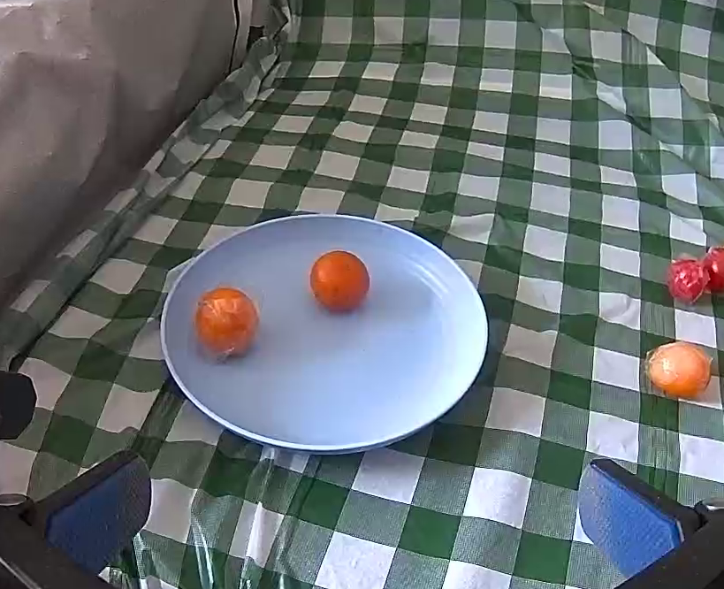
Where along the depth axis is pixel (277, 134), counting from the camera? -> 23.1in
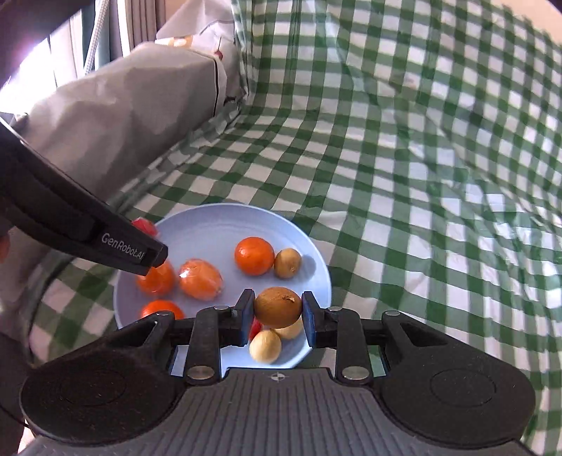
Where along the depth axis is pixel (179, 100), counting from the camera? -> 13.9in
